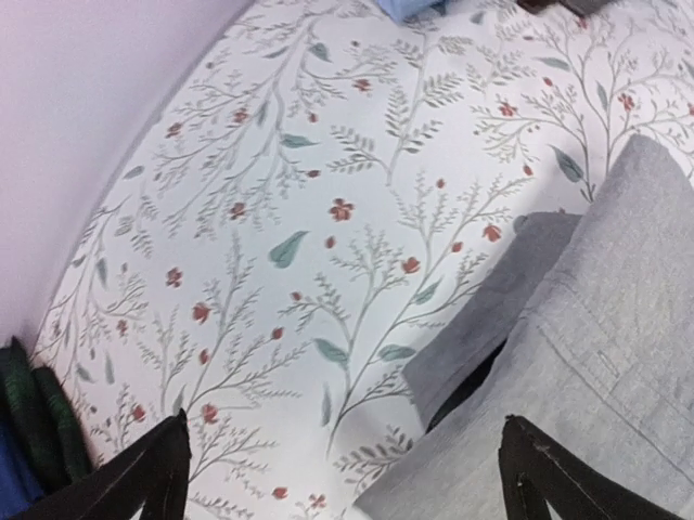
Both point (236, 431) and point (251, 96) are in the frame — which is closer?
point (236, 431)

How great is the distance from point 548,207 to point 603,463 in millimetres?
156

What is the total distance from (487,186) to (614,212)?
3.50 inches

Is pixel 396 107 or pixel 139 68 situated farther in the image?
pixel 139 68

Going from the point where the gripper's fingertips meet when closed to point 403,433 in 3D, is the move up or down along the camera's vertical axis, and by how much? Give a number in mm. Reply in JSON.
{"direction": "down", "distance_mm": 56}

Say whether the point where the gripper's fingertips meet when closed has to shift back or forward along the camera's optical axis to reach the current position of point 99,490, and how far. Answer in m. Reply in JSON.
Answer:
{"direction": "back", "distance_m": 0.041}

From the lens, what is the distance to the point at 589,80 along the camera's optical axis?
0.737ft

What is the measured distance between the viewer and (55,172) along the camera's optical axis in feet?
0.92

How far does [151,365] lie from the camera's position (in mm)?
257

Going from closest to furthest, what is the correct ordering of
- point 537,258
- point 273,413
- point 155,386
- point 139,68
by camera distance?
point 537,258 → point 273,413 → point 155,386 → point 139,68

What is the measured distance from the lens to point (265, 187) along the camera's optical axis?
10.57 inches

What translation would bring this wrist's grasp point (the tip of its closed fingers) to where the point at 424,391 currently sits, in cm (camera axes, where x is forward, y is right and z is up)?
(9.0, 4.2, -2.0)

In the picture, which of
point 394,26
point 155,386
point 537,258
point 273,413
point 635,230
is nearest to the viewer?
point 635,230

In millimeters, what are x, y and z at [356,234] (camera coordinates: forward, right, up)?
(241, 8, 13)

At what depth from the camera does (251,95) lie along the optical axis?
298 millimetres

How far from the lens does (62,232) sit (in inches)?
12.28

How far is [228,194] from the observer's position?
0.28 metres

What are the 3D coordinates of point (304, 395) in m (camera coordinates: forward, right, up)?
(0.223, -0.025, -0.090)

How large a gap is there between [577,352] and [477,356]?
0.05 metres

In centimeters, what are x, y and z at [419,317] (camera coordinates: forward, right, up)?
(21.8, 4.5, -3.8)

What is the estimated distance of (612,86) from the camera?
219 millimetres

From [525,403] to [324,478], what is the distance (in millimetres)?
134

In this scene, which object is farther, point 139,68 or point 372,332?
point 139,68

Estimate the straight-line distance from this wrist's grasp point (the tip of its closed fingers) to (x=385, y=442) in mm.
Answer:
128

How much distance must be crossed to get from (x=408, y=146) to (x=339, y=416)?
185 millimetres

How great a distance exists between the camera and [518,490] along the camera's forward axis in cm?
7.8

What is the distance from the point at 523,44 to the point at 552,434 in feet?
0.93
